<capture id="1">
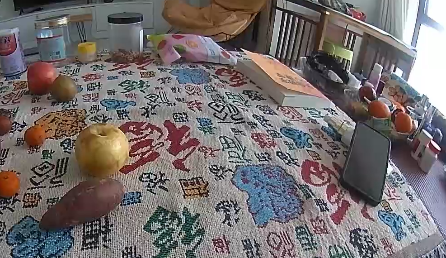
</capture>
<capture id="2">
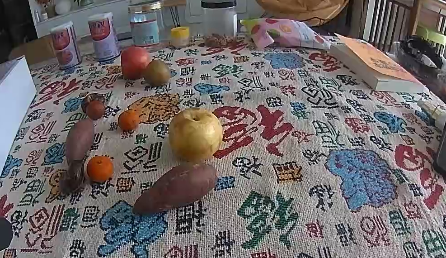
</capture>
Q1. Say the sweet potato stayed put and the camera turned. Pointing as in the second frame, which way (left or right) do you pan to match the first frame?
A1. Right.

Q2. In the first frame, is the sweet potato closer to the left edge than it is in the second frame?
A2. Yes.

